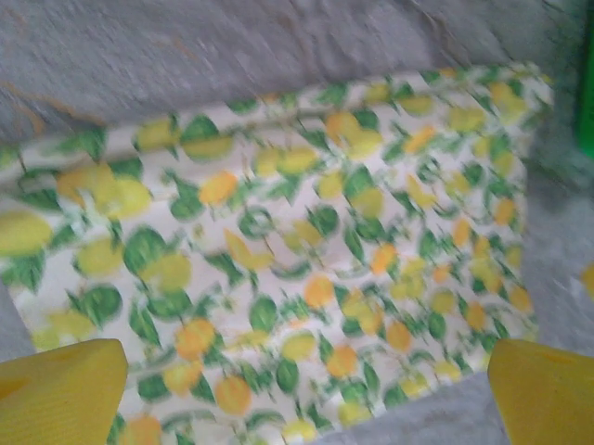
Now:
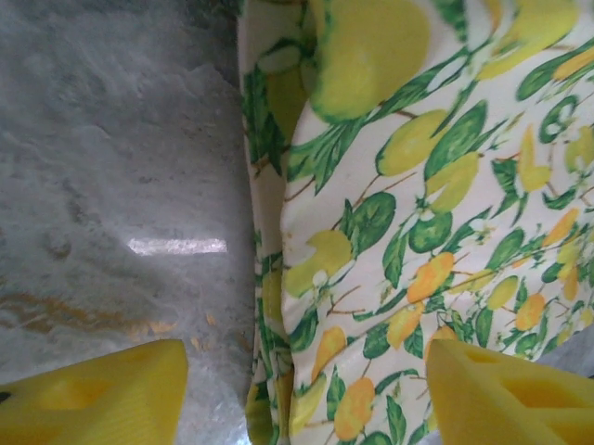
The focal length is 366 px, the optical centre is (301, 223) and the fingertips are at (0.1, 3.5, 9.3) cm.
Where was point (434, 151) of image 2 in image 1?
[126, 259]
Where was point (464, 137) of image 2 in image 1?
[150, 248]
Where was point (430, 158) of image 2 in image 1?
[127, 263]
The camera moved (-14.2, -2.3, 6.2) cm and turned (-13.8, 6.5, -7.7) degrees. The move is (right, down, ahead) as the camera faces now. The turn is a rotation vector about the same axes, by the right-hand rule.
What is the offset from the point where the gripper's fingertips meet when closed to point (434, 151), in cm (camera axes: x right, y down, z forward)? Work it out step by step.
Same point in image 1: (126, 259)
Lens distortion: small
Without the rotation = (126, 259) rotated by (13.8, -6.5, 7.7) degrees = (71, 141)
Parallax in x = 71 - 434 = -363 px
Pixels from centre = 71 - 301 = -230 px
Depth = (focal length × move right - pixels from centre × move ahead) / parallax = (366 × (-14.2) - (-230) × 6.2) / (-363) = (-5197.2 - (-1426)) / (-363) = -3771.2 / (-363) = 10.4 cm
Right of the camera = (x - centre x) × depth / focal length = (434 - 301) × 10.4 / 366 = 3.8 cm
Down from the camera = (y - centre y) × depth / focal length = (151 - 223) × 10.4 / 366 = -2.0 cm
Offset = (right, down, depth) - fingertips = (3.8, -2.0, 10.4) - (0.1, 3.5, 9.3) = (3.7, -5.5, 1.1) cm
Between the fingers? no
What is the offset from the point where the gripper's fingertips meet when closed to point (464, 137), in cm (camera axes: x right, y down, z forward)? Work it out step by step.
Same point in image 1: (150, 248)
Lens distortion: small
Without the rotation = (150, 248) rotated by (13.8, -6.5, 7.7) degrees = (99, 133)
Parallax in x = 99 - 464 = -365 px
Pixels from centre = 99 - 301 = -202 px
Depth = (focal length × move right - pixels from centre × move ahead) / parallax = (366 × (-14.2) - (-202) × 6.2) / (-365) = (-5197.2 - (-1252.4)) / (-365) = -3944.8 / (-365) = 10.8 cm
Right of the camera = (x - centre x) × depth / focal length = (464 - 301) × 10.8 / 366 = 4.8 cm
Down from the camera = (y - centre y) × depth / focal length = (137 - 223) × 10.8 / 366 = -2.5 cm
Offset = (right, down, depth) - fingertips = (4.8, -2.5, 10.8) - (0.1, 3.5, 9.3) = (4.7, -6.0, 1.5) cm
Between the fingers? no
